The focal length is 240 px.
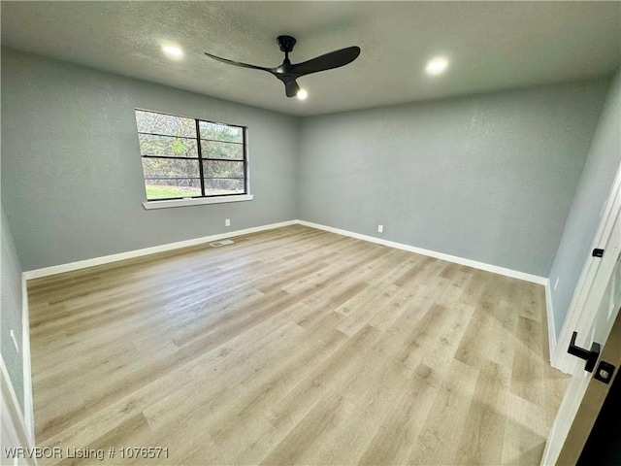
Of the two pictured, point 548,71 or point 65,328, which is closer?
point 65,328

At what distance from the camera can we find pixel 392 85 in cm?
302

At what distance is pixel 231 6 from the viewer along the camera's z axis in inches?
65.0

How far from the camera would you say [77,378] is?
153 centimetres

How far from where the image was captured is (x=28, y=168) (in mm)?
2600

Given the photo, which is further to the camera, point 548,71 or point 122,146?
point 122,146

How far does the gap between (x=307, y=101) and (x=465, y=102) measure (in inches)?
89.7

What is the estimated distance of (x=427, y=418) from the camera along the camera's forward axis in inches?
53.0

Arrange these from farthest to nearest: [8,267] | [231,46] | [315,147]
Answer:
[315,147] → [231,46] → [8,267]

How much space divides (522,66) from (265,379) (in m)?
3.53

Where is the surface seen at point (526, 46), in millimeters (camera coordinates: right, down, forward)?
(1748, -1512, 1946)

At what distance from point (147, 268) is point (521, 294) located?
4568mm

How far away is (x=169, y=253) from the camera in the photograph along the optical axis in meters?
3.67

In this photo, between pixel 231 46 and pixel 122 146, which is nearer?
pixel 231 46

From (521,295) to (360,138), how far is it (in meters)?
3.32

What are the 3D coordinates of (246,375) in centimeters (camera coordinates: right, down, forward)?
(-42, 94, 159)

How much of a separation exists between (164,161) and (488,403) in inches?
174

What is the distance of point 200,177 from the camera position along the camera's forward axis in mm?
4035

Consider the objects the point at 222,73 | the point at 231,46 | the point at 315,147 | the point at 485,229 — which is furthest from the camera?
the point at 315,147

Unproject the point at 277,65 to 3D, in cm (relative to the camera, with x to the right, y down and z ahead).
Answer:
(-35, -180, 259)

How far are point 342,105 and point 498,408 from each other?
4170 millimetres

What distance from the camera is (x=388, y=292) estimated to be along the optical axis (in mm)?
2701

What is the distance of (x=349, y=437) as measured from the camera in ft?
4.07
